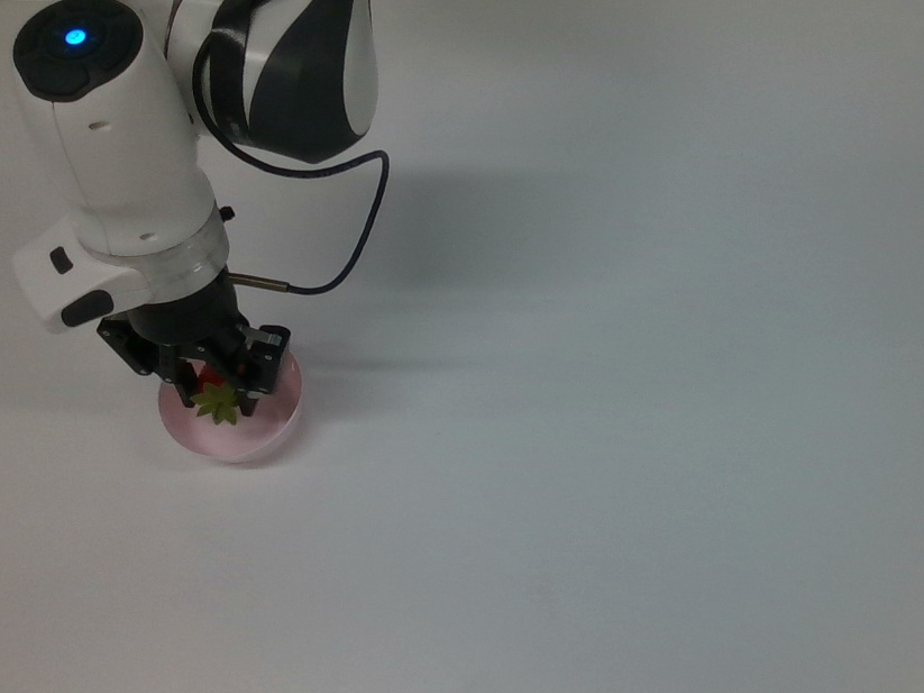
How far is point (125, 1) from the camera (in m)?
0.558
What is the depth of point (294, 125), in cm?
61.3
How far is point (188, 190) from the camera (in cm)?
60.8
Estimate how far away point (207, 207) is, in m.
0.633
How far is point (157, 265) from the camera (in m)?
0.624
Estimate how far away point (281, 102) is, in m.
0.605
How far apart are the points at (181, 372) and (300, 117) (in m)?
0.284
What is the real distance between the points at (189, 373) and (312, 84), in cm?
31.0
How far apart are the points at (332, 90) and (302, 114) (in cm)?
2.3
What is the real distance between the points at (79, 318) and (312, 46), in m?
0.225
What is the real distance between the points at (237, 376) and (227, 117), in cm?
22.7
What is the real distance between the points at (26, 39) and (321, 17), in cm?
15.9
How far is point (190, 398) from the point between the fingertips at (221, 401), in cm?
2.4
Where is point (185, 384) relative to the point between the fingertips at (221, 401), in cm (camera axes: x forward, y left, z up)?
-2.6, 1.9, 1.5
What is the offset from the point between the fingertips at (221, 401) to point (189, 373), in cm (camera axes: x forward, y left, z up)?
-2.3, 1.8, 2.4
